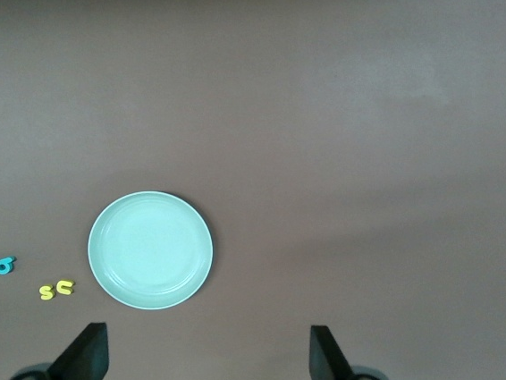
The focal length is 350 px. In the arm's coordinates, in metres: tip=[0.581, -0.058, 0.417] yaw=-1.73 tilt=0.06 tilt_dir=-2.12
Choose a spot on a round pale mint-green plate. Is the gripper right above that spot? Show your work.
Round pale mint-green plate: at (149, 246)
Spot straight below the gripper: (211, 208)
Error right in the picture ≈ -0.103 m
Error up in the picture ≈ -0.062 m
Picture right, in the arm's axes = (cos(yaw), sin(yaw)) = (cos(-1.73), sin(-1.73)) = (-0.159, -0.987)
Picture up, in the arm's axes = (-sin(yaw), cos(yaw)) = (0.987, -0.159)
Move = error right * picture right + error up * picture up = -0.103 * (-0.159, -0.987) + (-0.062) * (0.987, -0.159) = (-0.045, 0.112) m
Target = tip + move = (0.581, -0.058) + (-0.045, 0.112) = (0.536, 0.054) m
Length of the move = sqrt((-0.045)^2 + 0.112^2) = 0.121 m
Lined up (within 0.02 m)? 0.121 >= 0.02, so no
